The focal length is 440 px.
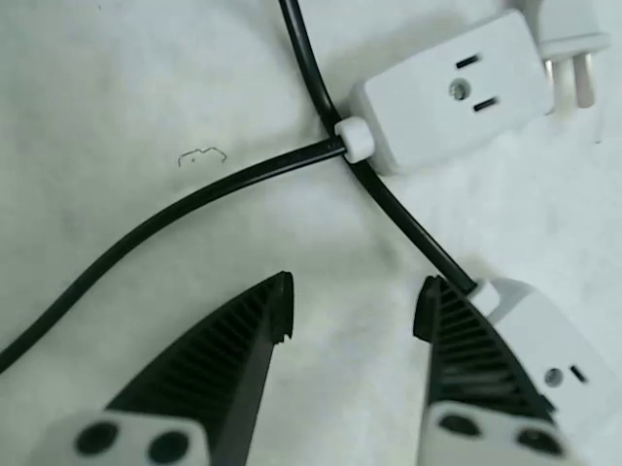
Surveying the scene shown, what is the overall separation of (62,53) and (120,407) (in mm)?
102

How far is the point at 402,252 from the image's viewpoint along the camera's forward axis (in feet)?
0.458

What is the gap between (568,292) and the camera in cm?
14.6

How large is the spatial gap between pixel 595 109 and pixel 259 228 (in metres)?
0.115

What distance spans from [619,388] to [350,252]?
0.088 metres

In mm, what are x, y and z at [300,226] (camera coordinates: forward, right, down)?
(136, -2, 0)

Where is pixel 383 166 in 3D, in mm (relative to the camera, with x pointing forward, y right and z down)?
(123, 22, -17)

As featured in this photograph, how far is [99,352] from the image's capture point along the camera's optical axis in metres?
0.133

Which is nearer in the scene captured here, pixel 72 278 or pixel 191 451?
pixel 191 451

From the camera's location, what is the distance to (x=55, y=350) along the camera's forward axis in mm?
132

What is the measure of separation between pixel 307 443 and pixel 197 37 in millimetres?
129

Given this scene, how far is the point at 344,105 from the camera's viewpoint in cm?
13.5

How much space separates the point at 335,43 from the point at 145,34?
56 millimetres

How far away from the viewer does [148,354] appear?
5.31 inches

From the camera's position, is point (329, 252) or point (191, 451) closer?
point (191, 451)

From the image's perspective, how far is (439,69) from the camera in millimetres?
117

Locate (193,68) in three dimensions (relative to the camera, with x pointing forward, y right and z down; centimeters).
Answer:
(13.0, -3.3, -4.7)

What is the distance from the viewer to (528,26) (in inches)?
5.13

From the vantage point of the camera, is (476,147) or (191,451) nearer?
(191,451)

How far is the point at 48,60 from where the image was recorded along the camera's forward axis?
0.127m

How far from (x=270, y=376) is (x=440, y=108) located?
93mm
